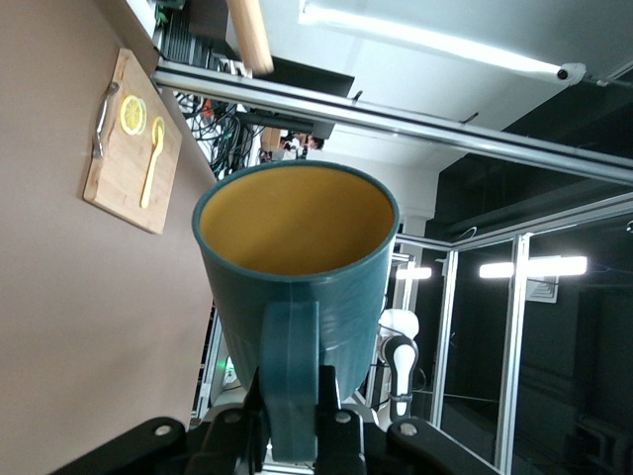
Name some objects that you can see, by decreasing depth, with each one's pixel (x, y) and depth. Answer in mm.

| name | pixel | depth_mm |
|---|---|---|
| yellow spoon | [158, 125] | 731 |
| lemon slice | [133, 110] | 607 |
| wooden cutting board | [115, 182] | 599 |

